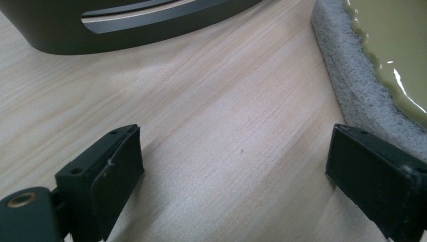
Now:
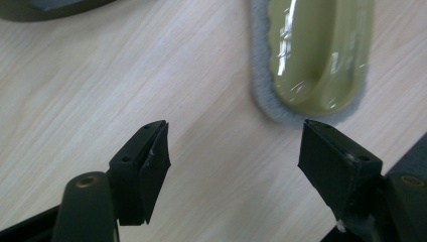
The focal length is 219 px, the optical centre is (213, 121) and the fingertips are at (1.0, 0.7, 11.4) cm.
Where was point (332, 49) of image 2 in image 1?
out of view
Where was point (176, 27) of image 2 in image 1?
[234, 61]
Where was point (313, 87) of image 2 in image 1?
out of view
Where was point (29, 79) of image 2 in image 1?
[41, 108]
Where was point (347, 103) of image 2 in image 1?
out of view
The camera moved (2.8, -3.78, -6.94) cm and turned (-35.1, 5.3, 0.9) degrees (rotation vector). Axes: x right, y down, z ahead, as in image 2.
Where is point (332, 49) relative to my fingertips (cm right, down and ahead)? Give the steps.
In image 1: out of view, so can't triangulate
Depth ~ 13.0 cm
Right of the camera = (x - centre x) * depth / focal length = (332 - 213) * 13.0 / 219 = 7.1 cm
Down from the camera = (y - centre y) * depth / focal length = (49 - 121) * 13.0 / 219 = -4.3 cm
Offset = (right, down, depth) - fingertips = (7.1, -4.3, 13.0) - (1.0, 0.7, 11.4) = (6.1, -5.0, 1.6) cm
Between the fingers? no
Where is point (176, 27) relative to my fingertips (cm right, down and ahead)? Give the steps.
In image 1: (234, 61)
Lens distortion: small
Corrected for the turn = (234, 61) rotated by (35.1, -5.3, -0.9) degrees = (216, -143)
Parallax in y = -143 - 27 = -170 px
Pixels from centre = -143 - 121 = -264 px
Depth = (focal length * move down - pixels from centre * move ahead) / parallax = (219 * (-3.78) - (-264) * (-6.94)) / (-170) = (-827.82 - 1832.16) / (-170) = -2659.98 / (-170) = 15.6 cm
Right of the camera = (x - centre x) * depth / focal length = (176 - 213) * 15.6 / 219 = -2.6 cm
Down from the camera = (y - centre y) * depth / focal length = (27 - 121) * 15.6 / 219 = -6.7 cm
Offset = (right, down, depth) - fingertips = (-2.6, -6.7, 15.6) - (1.0, 0.7, 11.4) = (-3.6, -7.4, 4.2) cm
Between the fingers? no
